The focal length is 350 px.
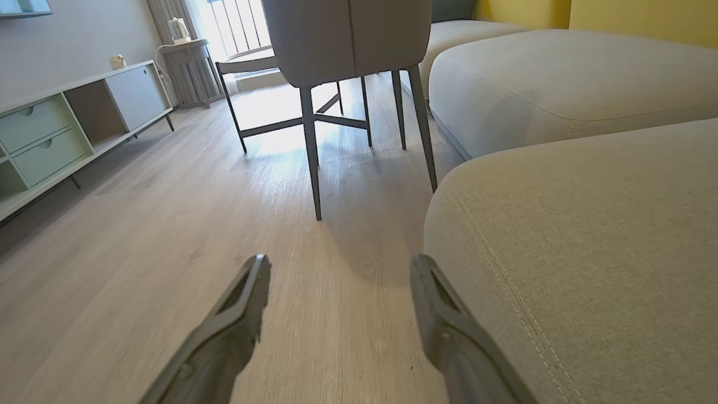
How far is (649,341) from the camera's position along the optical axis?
0.740ft

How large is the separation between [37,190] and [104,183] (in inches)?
17.89

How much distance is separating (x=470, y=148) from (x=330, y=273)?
57.4cm

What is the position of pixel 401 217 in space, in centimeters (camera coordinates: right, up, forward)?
(12.5, -4.6, 103.7)

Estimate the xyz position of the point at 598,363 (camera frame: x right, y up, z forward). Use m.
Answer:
(0.155, -0.105, 0.231)

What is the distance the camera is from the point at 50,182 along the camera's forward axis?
1442mm

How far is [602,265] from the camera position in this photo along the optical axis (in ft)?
0.925

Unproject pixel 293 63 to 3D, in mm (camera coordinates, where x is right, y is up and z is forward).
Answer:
(-175, 369, 924)

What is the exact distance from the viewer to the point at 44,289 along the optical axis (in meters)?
1.031

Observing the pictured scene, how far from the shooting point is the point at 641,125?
0.603 m

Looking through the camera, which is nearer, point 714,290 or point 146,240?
point 714,290

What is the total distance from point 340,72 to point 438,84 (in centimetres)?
65.5

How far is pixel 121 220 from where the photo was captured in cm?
137.8

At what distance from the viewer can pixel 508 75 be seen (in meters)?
0.879

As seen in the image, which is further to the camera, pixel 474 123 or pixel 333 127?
pixel 333 127

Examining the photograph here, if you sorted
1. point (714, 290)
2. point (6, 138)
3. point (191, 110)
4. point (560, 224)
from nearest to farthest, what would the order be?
point (714, 290), point (560, 224), point (6, 138), point (191, 110)

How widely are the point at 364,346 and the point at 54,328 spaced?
2.783 ft

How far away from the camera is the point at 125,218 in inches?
54.41

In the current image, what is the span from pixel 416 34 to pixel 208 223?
0.906 m

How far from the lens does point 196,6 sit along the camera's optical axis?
10.403ft

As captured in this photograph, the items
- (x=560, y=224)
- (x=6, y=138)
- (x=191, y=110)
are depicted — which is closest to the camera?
(x=560, y=224)

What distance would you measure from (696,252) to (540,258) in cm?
10.3

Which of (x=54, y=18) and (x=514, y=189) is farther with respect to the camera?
(x=54, y=18)
